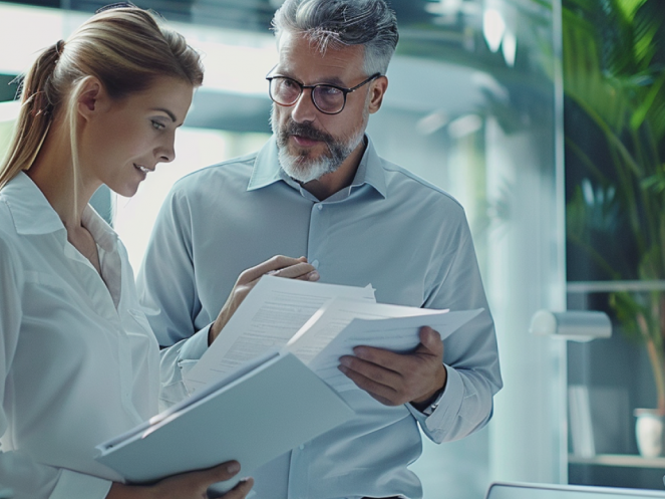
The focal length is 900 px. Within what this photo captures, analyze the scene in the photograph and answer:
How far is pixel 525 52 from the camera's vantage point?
162 inches

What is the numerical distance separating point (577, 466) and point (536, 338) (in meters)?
0.58

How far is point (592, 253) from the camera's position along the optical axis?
3.85 m

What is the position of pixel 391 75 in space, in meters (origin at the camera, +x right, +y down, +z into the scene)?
(0.26, -0.76, 3.95)

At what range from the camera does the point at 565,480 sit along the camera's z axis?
3866mm

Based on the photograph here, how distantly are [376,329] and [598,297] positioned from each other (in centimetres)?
288

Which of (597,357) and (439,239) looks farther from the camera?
(597,357)

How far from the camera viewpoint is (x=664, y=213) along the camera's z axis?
3670mm

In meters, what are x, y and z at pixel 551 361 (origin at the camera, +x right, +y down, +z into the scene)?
(0.98, 0.51, 4.07)

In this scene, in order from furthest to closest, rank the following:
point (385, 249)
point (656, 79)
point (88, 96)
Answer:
point (656, 79) > point (385, 249) > point (88, 96)

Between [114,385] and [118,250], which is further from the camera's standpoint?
[118,250]

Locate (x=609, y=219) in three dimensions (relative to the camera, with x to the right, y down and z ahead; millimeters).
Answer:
(1160, -126, 3792)

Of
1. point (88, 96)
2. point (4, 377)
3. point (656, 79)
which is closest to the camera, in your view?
point (4, 377)

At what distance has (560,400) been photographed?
3993 mm

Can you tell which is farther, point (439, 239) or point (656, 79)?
point (656, 79)

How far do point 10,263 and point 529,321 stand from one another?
324 centimetres

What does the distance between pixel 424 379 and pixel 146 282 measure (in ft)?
2.26

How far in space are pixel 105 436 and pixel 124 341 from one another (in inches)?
6.1

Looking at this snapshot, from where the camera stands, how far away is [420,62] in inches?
157

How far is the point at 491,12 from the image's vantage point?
407 centimetres

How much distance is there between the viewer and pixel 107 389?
1245mm

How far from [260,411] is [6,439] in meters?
0.39

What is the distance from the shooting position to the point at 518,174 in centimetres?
414
